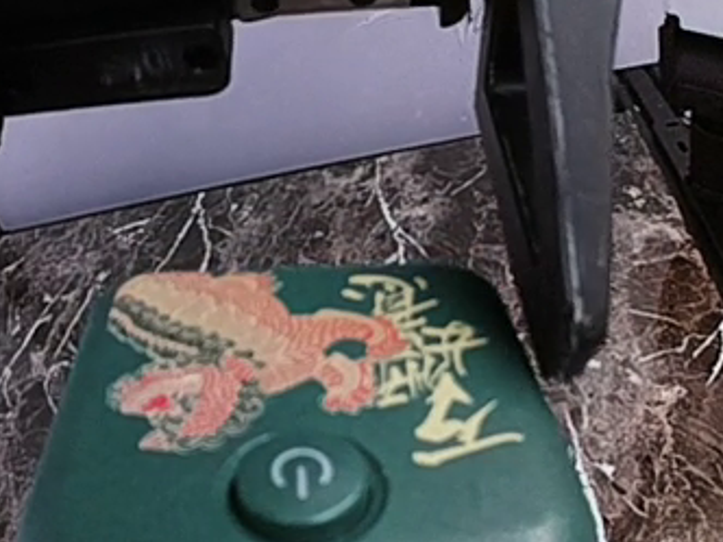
What distance is the spot at x=14, y=314 from the camera at? 634 millimeters
What distance is the spot at x=678, y=44 from the camera at? 438 millimeters
What distance is the spot at x=697, y=188 from the camera at? 518 millimeters
